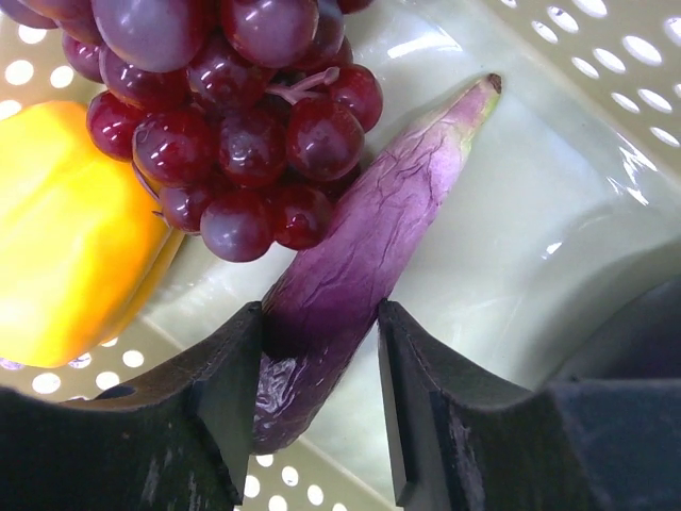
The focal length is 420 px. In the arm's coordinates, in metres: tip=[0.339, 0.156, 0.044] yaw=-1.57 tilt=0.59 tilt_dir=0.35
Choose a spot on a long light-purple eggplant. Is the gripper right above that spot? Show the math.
Long light-purple eggplant: pixel (320, 308)
Spot straight below the gripper: (327, 313)
Gap right in the picture ≈ 0.004 m
Gap up in the picture ≈ 0.011 m
Picture right, in the arm's axes = (cos(yaw), sin(yaw)) = (cos(-1.57), sin(-1.57)) = (0.001, -1.000)
Picture up, in the arm's axes = (-sin(yaw), cos(yaw)) = (1.000, 0.001)
Move = gap right · picture right + gap up · picture up = 0.004 · (0.001, -1.000) + 0.011 · (1.000, 0.001) = (0.011, -0.004) m
New position = tip + move = (0.339, 0.156) + (0.011, -0.004) = (0.350, 0.152) m
Length of the move = √(0.011² + (-0.004)²) = 0.012 m
Lined up (within 0.02 m)? 0.012 < 0.02, so yes
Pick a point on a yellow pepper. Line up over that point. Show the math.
Yellow pepper: pixel (86, 250)
Spot straight below the gripper: (327, 313)
Gap right in the picture ≈ -0.063 m
Gap up in the picture ≈ 0.030 m
Picture right, in the arm's axes = (cos(yaw), sin(yaw)) = (cos(-1.57), sin(-1.57)) = (0.001, -1.000)
Picture up, in the arm's axes = (-sin(yaw), cos(yaw)) = (1.000, 0.001)
Move = gap right · picture right + gap up · picture up = -0.063 · (0.001, -1.000) + 0.030 · (1.000, 0.001) = (0.030, 0.063) m
New position = tip + move = (0.339, 0.156) + (0.030, 0.063) = (0.369, 0.219) m
Length of the move = √(0.030² + 0.063²) = 0.070 m
Lined up before moving (within 0.02 m)? 0.070 ≥ 0.02, so no
